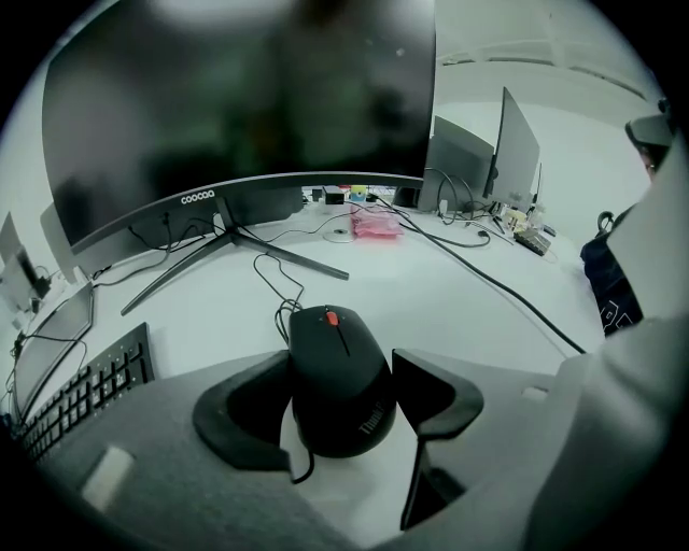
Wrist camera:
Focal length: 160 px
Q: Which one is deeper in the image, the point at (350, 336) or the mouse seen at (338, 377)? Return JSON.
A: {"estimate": "point at (350, 336)"}
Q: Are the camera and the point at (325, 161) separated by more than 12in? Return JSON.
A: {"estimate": false}
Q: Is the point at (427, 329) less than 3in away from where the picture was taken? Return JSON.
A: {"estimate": false}
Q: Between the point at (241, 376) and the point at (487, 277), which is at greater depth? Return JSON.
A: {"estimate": "point at (487, 277)"}
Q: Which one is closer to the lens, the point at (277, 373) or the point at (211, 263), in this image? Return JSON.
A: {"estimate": "point at (277, 373)"}
